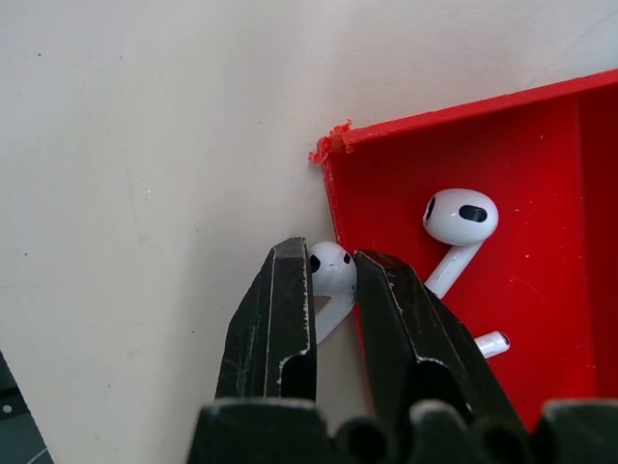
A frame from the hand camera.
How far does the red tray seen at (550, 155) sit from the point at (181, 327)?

Just about 112 mm.

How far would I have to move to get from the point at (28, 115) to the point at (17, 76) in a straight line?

About 9 mm apart.

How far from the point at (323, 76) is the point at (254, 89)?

Roughly 17 mm in a straight line.

